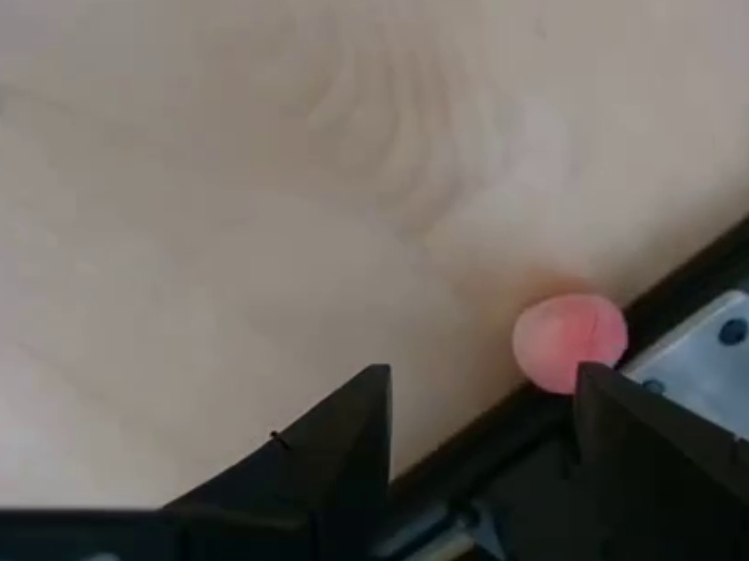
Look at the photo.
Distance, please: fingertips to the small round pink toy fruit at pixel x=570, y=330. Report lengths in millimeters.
71 millimeters.
